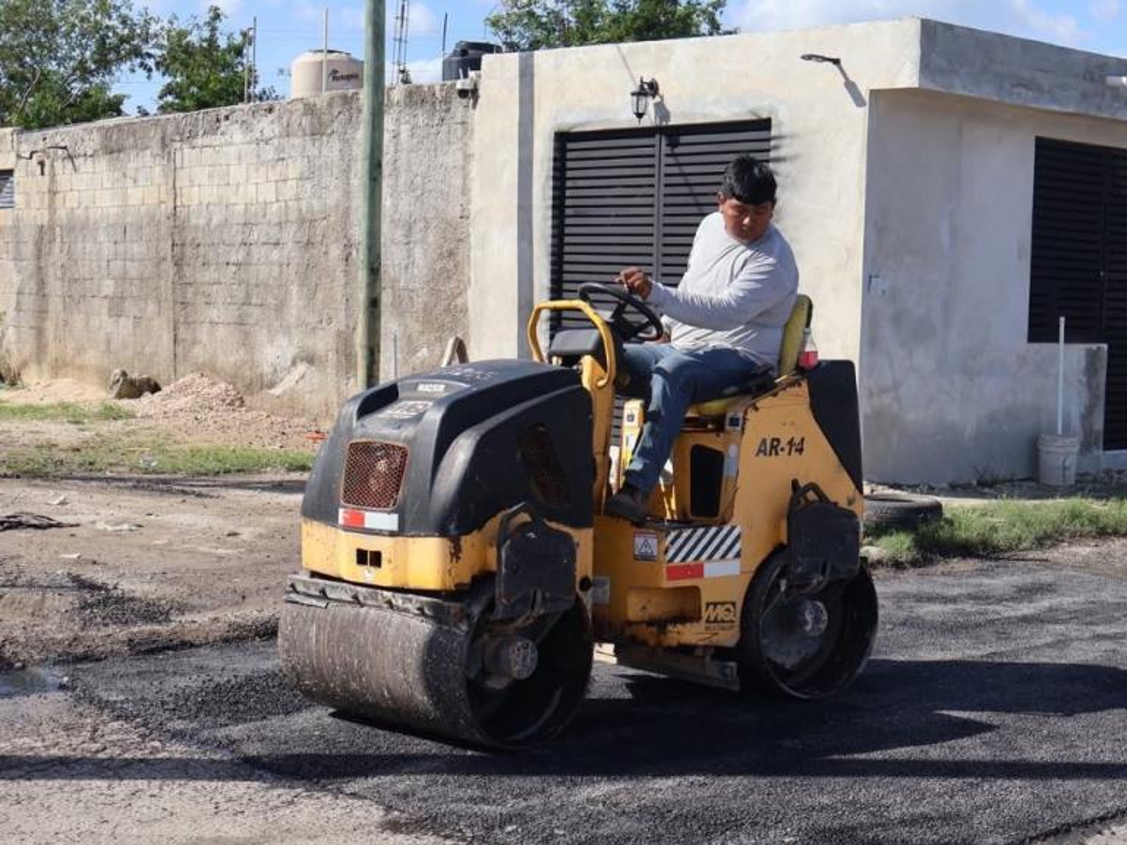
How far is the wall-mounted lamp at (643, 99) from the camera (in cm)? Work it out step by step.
Edge pixels: (655, 79), (633, 114)
Real size ≈ 36.0 cm
Size in the image = √((655 − 633)² + (114 − 79)²) = 41 px
Focal length ≈ 1720 px
Distance = focal length × real size / size in the image = 1720 × 36.0 / 41 = 1510.2 cm
